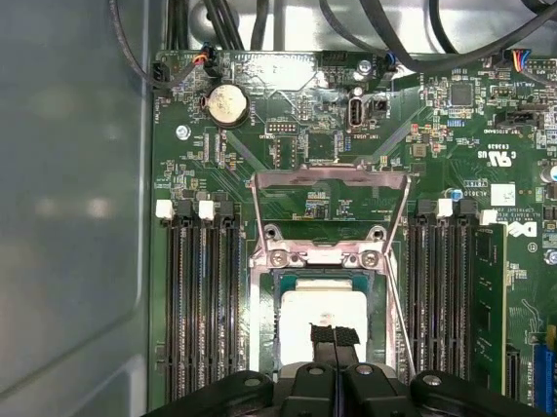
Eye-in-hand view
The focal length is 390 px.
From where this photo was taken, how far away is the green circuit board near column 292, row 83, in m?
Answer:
Approximately 0.205 meters.
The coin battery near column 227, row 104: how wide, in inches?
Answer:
It measures about 0.9 inches.
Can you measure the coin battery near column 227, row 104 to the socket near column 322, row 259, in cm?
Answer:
~9.3 centimeters
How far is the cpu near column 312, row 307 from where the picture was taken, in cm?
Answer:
Estimated at 18.6 centimeters.
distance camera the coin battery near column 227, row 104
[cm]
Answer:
It's roughly 19.8 centimeters from the lens.
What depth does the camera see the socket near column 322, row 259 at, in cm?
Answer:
Roughly 19.8 centimeters from the viewpoint.
